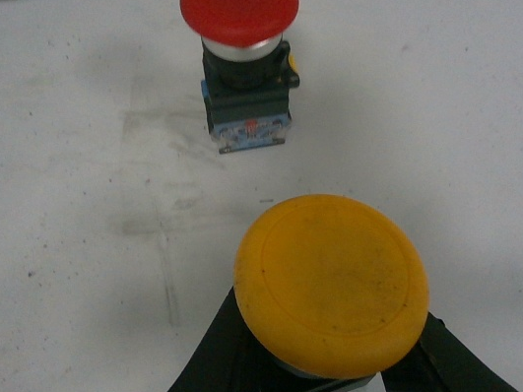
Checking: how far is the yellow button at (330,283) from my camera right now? 7.0 cm.
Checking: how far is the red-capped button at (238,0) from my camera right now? 12.6 cm.
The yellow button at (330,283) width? I'd put it at 3.6 cm.
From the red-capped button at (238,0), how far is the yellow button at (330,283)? Estimated: 9.7 cm.
